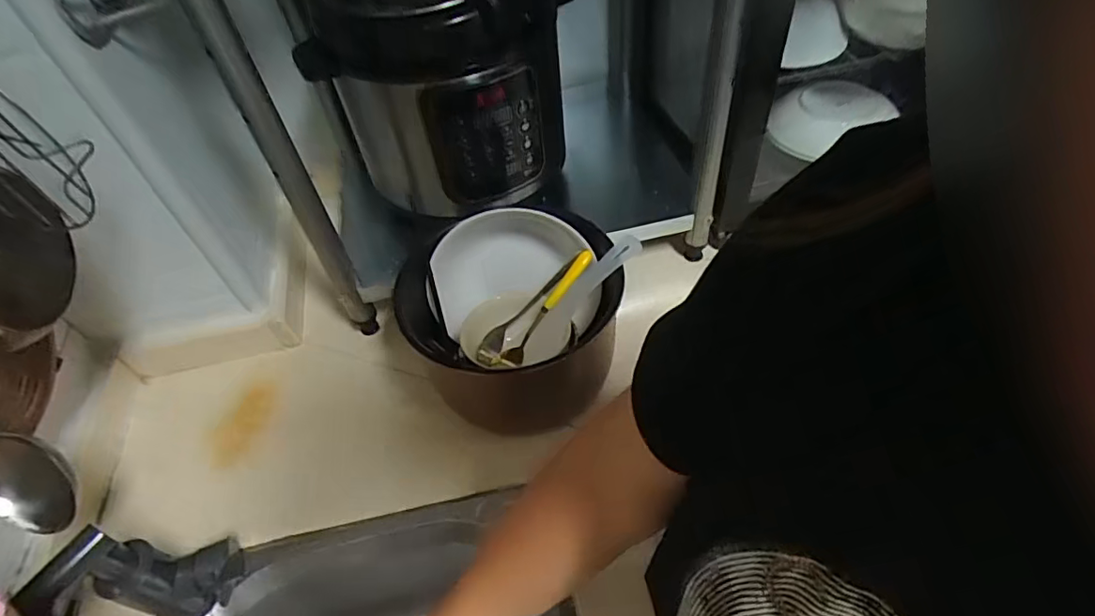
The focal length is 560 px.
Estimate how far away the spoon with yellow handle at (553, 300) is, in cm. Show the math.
Edge pixels: (592, 251), (507, 363)
Actual span ~ 15.5 cm
Span in pixels = sqrt((592 - 507)**2 + (363 - 251)**2) = 141 px
Depth = focal length * actual span / span in pixels = 560 * 15.5 / 141 = 61.6 cm
